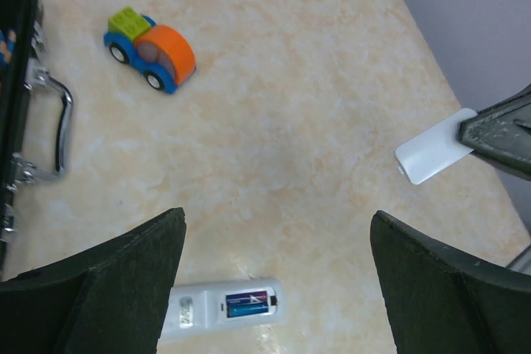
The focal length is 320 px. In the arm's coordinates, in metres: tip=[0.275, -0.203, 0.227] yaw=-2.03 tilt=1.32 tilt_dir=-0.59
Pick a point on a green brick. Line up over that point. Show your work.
Green brick: at (129, 23)
Going straight down, the gripper lands at: (182, 272)
Offset right in the image ~ -0.097 m
Offset up in the image ~ 0.251 m
Image right, in the arm's axes = (cos(yaw), sin(yaw)) = (cos(-2.03), sin(-2.03)) = (-0.443, -0.896)
Image up, in the arm's axes = (-sin(yaw), cos(yaw)) = (0.896, -0.443)
Move = offset right * image right + offset up * image up = -0.097 * (-0.443, -0.896) + 0.251 * (0.896, -0.443) = (0.268, -0.024) m
New position = tip + move = (0.275, -0.203) + (0.268, -0.024) = (0.543, -0.227) m
Distance to move = sqrt(0.268**2 + (-0.024)**2) = 0.269 m
Already lined up (within 0.02 m)? 0.269 >= 0.02, so no
